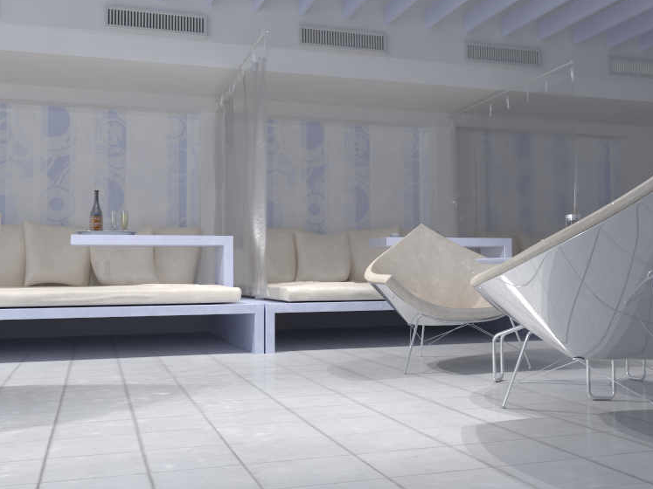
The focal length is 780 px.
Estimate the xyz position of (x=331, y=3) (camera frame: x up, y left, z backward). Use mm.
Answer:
(1867, -42, -5985)

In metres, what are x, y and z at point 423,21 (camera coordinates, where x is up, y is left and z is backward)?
(1.80, -0.78, -6.20)

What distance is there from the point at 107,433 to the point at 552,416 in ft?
4.65

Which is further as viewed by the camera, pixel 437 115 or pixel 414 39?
pixel 437 115

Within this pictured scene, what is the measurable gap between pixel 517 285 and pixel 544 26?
471cm

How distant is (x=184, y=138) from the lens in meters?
6.82

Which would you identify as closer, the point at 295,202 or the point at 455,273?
the point at 455,273

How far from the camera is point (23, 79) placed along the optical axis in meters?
6.12

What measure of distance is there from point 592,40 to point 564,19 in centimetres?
67

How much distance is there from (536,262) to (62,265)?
4736mm

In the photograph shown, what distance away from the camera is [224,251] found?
5.46m

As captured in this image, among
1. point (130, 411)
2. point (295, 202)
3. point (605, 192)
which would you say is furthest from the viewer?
point (605, 192)

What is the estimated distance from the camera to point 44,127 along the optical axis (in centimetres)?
651

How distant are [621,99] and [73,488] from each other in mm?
6145

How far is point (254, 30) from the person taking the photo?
19.1 ft

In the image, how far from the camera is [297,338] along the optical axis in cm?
580

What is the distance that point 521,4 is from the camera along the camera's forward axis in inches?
255

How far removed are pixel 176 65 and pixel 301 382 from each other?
312 centimetres

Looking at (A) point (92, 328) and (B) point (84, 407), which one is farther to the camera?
(A) point (92, 328)

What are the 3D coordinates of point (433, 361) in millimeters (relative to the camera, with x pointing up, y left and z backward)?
(-632, -579, -4186)

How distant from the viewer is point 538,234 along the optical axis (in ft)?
19.2

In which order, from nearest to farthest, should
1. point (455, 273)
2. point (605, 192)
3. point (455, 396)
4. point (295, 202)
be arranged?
1. point (455, 396)
2. point (455, 273)
3. point (295, 202)
4. point (605, 192)

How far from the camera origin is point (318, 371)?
381cm
